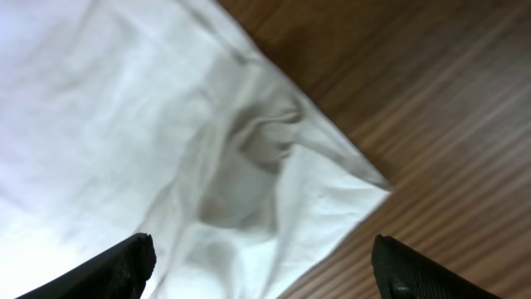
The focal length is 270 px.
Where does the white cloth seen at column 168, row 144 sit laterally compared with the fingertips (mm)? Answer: 60 to the left
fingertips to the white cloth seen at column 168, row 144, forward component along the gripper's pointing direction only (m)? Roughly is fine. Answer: 0.08
